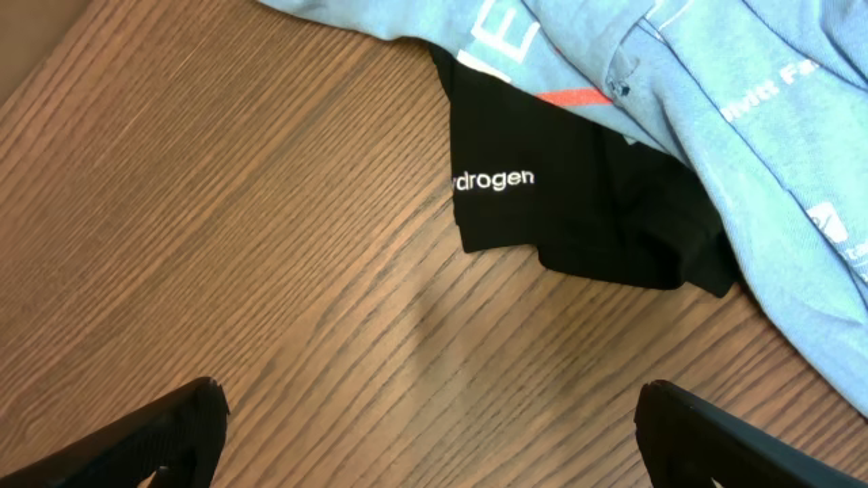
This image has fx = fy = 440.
1. Check the length of the black garment at pixel 567,190. Measure in mm.
147 millimeters.
2. How wide is the black garment at pixel 567,190 from the gripper's point of view (mm)?
70 millimeters.
3. What distance is the black garment at pixel 567,190 from the camera at (mm)?
215 millimeters.
